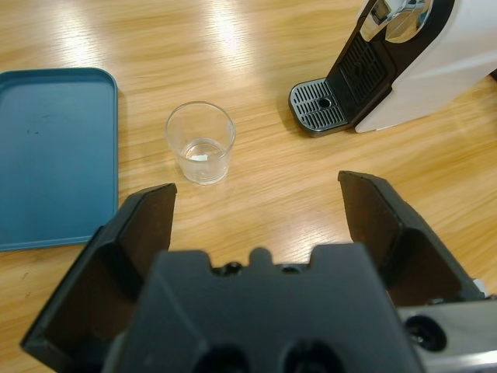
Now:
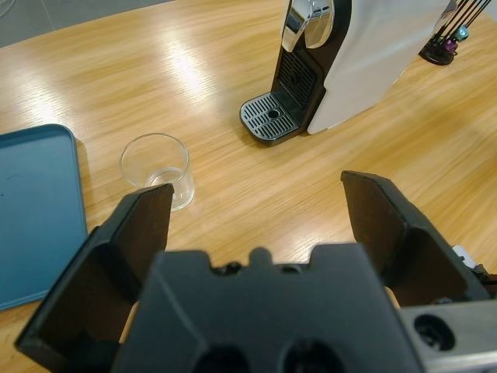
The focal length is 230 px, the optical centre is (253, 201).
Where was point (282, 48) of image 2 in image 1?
[356, 35]
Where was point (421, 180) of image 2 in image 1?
[459, 205]
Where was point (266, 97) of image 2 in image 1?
[320, 83]
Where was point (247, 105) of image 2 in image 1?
[299, 87]
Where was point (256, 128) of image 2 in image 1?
[303, 115]
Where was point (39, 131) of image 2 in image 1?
[82, 74]
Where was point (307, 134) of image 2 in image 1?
[353, 131]
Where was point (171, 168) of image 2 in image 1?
[210, 140]
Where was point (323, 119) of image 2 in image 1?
[376, 120]
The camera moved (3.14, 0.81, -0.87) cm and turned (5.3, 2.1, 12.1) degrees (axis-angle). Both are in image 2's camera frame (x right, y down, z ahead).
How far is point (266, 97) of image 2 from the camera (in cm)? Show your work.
Match in image 1: (320, 83)
Lens distortion: small
Without the rotation = (320, 83) rotated by (-5.3, -2.1, -12.1) degrees = (286, 100)
Parallax in x = 286 − 266 = 20 px
Pixels from centre = 286 − 253 = 33 px
Depth = (focal length × move right − pixels from centre × move ahead) ÷ parallax = (230 × 3.14 − 33 × (-0.87)) ÷ 20 = (722.2 − (-28.71)) ÷ 20 = 750.91 ÷ 20 = 37.5 cm
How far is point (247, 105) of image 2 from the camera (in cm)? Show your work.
Match in image 1: (299, 87)
Lens distortion: small
Without the rotation = (299, 87) rotated by (-5.3, -2.1, -12.1) degrees = (267, 107)
Parallax in x = 267 − 247 = 20 px
Pixels from centre = 267 − 253 = 14 px
Depth = (focal length × move right − pixels from centre × move ahead) ÷ parallax = (230 × 3.14 − 14 × (-0.87)) ÷ 20 = (722.2 − (-12.18)) ÷ 20 = 734.38 ÷ 20 = 36.7 cm
